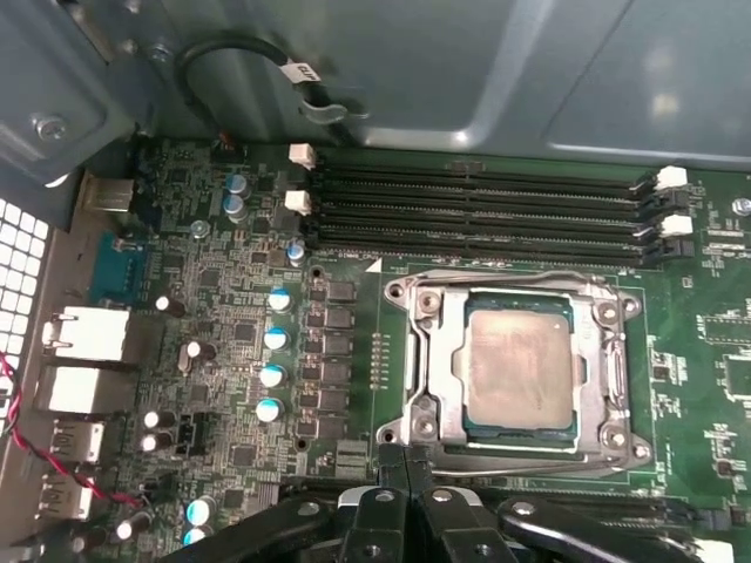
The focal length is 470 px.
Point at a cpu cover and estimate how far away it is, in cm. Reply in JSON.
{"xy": [516, 285], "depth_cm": 18.6}
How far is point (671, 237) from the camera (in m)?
0.18
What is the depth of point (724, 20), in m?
0.13
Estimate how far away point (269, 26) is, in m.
0.14
